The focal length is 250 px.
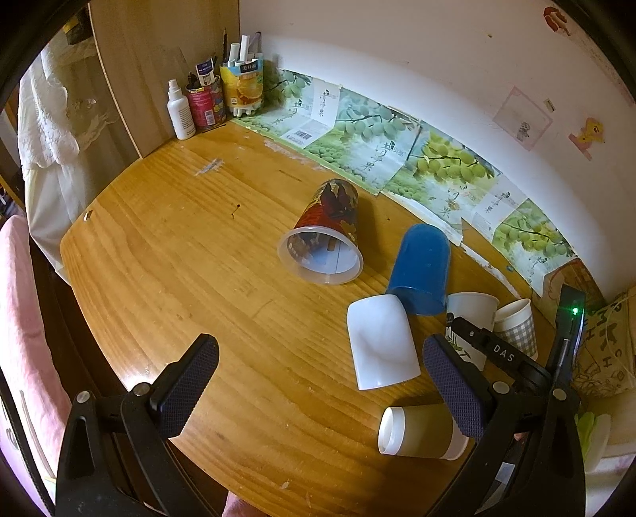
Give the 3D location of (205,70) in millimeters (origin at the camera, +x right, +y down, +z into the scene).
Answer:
(-188, -324, 277)

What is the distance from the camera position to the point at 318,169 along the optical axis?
1.237 ft

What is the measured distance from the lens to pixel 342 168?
15.05 inches

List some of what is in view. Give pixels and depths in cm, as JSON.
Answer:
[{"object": "table", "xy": [167, 255], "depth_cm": 29.0}]

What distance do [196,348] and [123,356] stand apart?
0.253m

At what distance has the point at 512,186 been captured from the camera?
0.284 metres

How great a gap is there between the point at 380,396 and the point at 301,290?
0.155 m

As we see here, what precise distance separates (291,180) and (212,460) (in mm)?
398

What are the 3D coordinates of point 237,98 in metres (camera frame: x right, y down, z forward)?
(-0.162, -0.333, 0.383)

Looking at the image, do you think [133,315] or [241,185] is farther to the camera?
[241,185]

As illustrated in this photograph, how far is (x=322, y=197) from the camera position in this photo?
271 mm

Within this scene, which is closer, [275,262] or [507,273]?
[275,262]

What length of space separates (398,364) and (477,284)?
21.1 cm

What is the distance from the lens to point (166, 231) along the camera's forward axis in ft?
1.002

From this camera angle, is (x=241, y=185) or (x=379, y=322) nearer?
(x=379, y=322)

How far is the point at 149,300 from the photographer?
0.261 m

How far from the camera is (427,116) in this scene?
30.5 centimetres

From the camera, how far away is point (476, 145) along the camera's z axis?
0.285 m
